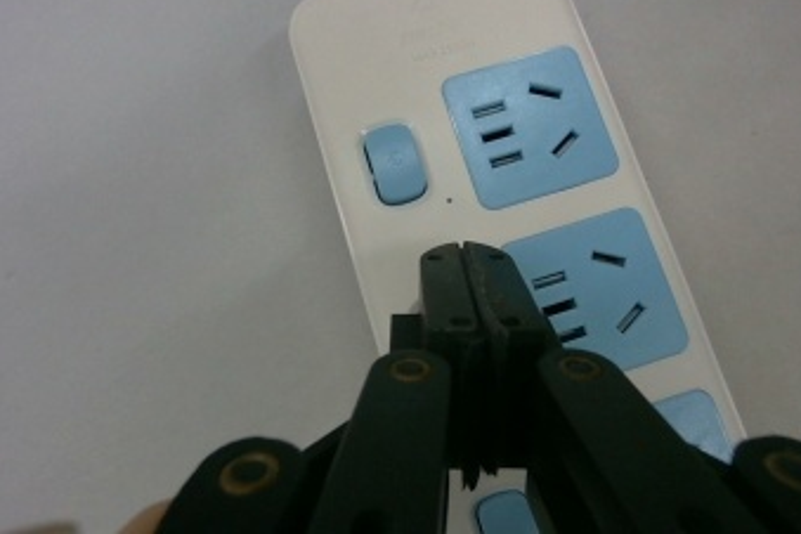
How long is the end switch @ (393,166) from one end to the other? [cm]
About 1.9 cm.
I need the width of the end switch @ (393,166). [cm]
About 1.2 cm.
Please compute the straight-line distance between the end switch @ (393,166) and the white power strip @ (336,109). [cm]
About 2.1 cm.
Depth of the white power strip @ (336,109) from the viewer? [cm]
About 12.5 cm.
If I'm looking through this camera, how far away is the end switch @ (393,166)? [cm]
About 12.0 cm.
